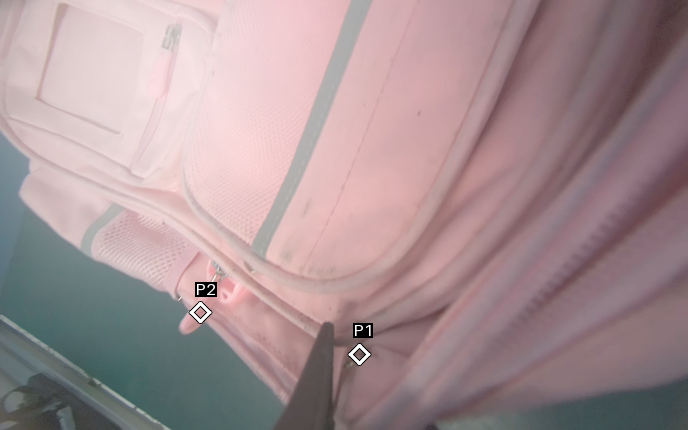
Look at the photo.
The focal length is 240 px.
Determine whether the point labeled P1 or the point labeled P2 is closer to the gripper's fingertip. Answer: It's the point labeled P1.
